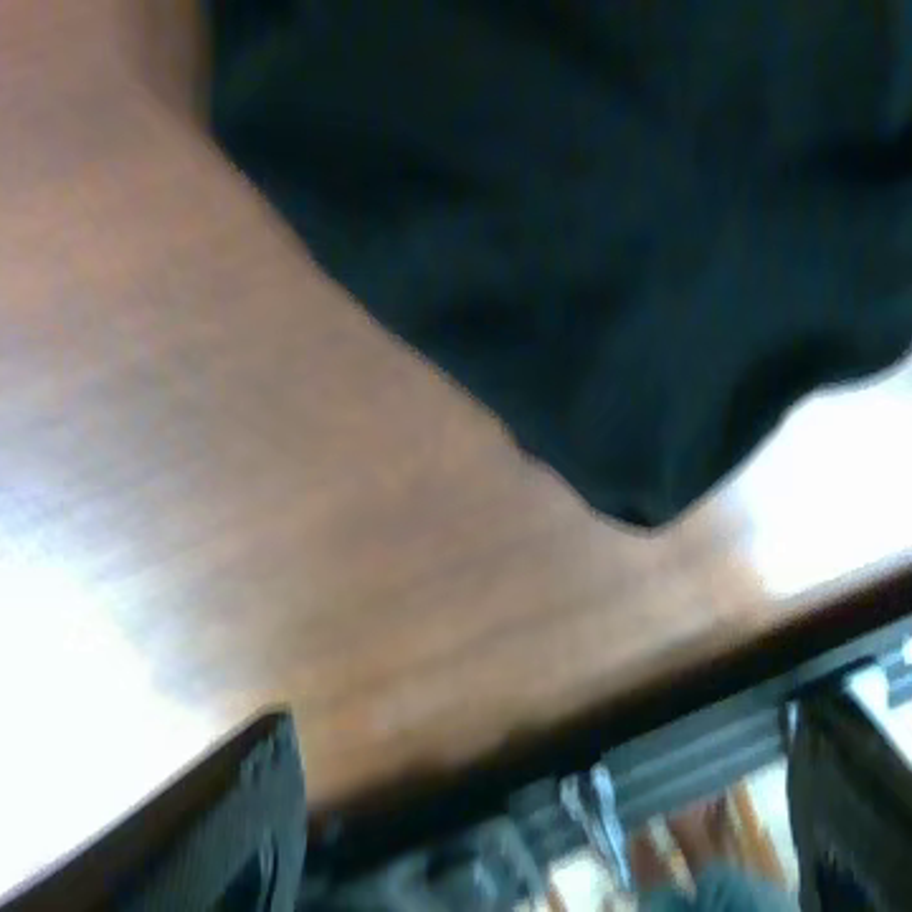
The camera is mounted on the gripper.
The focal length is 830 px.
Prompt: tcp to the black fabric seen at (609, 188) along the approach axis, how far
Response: 17.2 cm.

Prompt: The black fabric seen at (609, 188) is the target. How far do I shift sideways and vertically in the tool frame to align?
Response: Right 1.7 cm; up 3.8 cm.

